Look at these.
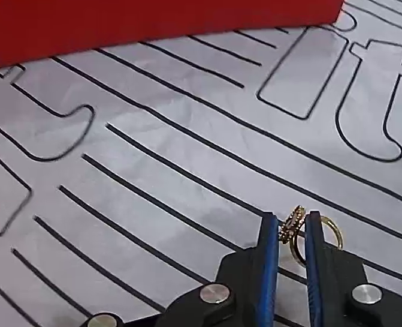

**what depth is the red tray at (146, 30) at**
7.7 inches

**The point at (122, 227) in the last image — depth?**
5.9 inches

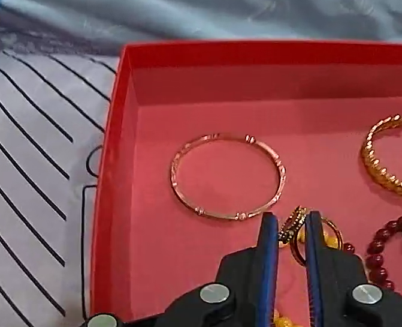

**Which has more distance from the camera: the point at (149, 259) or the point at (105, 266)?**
the point at (149, 259)

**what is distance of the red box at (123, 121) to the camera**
7.4 inches

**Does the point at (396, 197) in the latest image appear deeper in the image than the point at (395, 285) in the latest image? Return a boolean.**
true

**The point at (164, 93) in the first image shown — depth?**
7.3 inches

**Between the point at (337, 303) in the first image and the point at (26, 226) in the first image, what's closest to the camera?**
the point at (337, 303) in the first image

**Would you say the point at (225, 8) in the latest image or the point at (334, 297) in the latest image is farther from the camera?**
the point at (225, 8) in the latest image

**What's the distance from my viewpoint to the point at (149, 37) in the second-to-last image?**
7.9 inches

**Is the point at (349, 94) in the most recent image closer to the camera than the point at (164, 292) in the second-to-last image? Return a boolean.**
false

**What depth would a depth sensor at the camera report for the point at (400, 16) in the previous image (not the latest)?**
8.7 inches

